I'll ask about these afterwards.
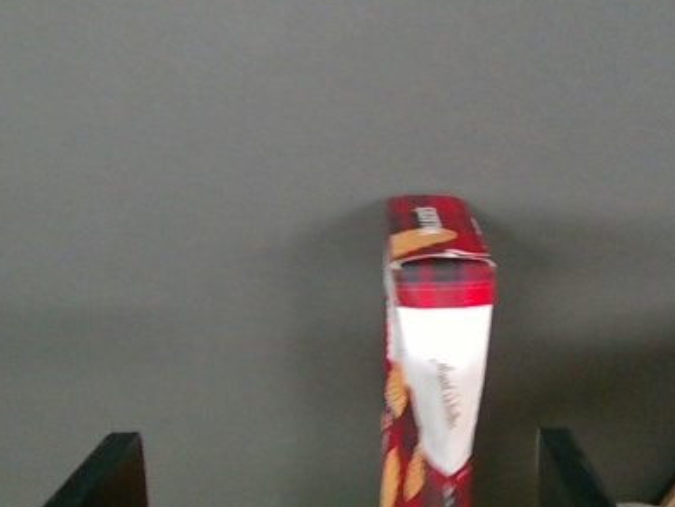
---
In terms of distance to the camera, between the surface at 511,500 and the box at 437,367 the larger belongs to the surface at 511,500.
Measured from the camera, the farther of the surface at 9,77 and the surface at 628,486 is the surface at 628,486.
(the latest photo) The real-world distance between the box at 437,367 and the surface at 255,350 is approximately 156 mm.
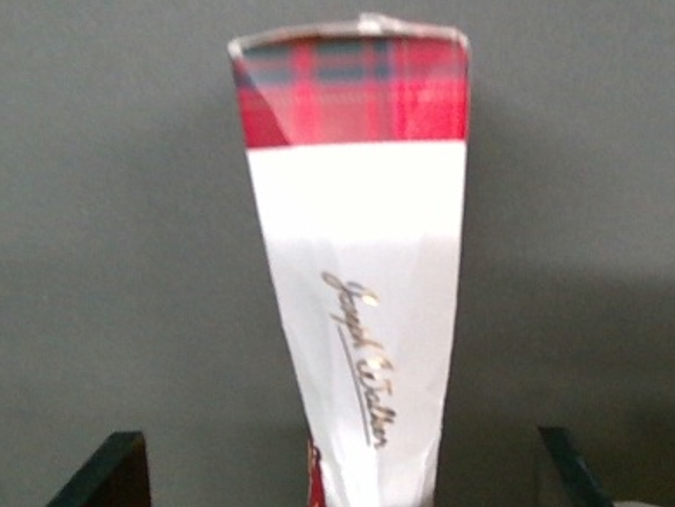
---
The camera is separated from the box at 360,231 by 106 mm.
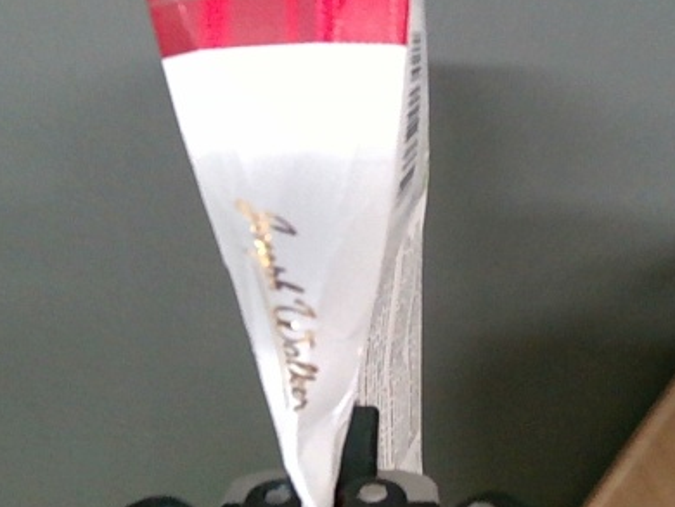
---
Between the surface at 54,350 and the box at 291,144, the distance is 292 mm.
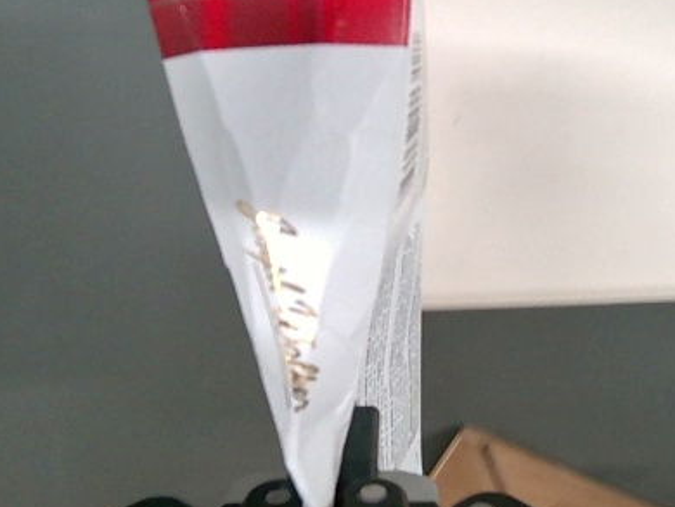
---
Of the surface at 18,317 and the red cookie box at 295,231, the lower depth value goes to the red cookie box at 295,231.
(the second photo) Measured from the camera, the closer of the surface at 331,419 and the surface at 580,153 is the surface at 331,419.
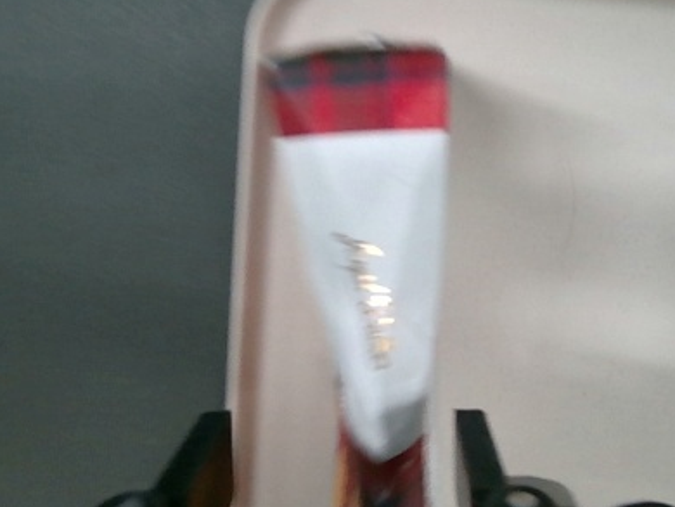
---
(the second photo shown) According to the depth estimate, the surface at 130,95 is 214 mm from the camera.
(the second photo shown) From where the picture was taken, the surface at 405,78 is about 105 mm away.
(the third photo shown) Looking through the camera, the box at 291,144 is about 103 mm away.
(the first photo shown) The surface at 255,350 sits 400 mm from the camera.
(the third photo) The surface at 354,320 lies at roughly 112 mm from the camera.
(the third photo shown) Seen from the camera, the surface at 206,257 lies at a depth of 329 mm.
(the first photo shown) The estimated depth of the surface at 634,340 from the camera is 381 mm.
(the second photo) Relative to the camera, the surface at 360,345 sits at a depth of 109 mm.
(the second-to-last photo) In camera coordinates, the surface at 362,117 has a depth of 104 mm.
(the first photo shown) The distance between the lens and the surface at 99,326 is 402 mm.
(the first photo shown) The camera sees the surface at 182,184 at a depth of 370 mm.
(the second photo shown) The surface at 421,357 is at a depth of 111 mm.
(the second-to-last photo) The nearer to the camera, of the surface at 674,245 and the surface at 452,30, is the surface at 452,30.
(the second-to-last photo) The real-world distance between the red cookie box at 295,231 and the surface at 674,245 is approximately 469 mm.
